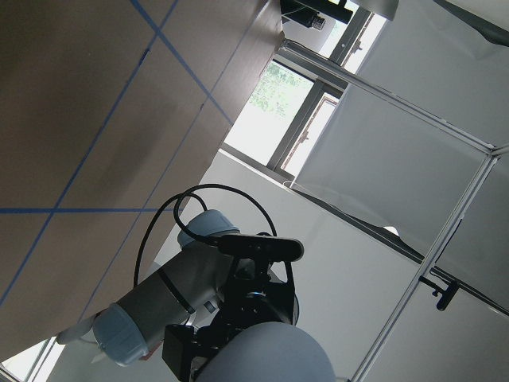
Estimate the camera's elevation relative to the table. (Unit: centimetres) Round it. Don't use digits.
Forty centimetres.

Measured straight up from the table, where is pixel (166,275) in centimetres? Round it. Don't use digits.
Twenty-eight centimetres.

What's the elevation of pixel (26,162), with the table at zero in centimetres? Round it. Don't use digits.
Zero centimetres.

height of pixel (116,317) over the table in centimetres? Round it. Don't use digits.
Twenty-six centimetres.

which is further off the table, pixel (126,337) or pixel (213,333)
Pixel (213,333).

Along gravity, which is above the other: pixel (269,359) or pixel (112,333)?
Pixel (269,359).

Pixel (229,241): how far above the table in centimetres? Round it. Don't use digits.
Thirty-five centimetres.

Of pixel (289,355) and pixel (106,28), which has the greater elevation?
Pixel (289,355).

